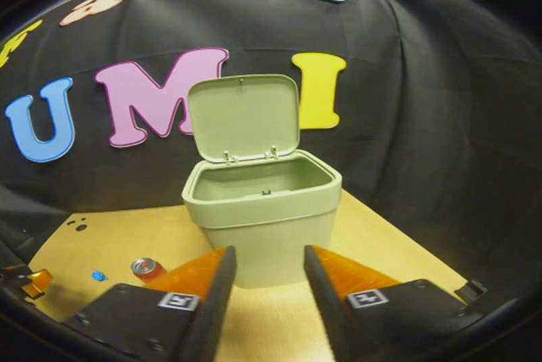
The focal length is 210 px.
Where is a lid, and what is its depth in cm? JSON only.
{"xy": [242, 107], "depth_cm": 39.2}
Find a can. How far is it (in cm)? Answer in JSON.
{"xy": [148, 271], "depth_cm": 31.2}
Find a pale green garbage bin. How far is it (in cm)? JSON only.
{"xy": [254, 213], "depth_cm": 25.0}
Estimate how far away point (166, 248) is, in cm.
54.2
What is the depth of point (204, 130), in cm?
39.7
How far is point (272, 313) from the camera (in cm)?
31.7
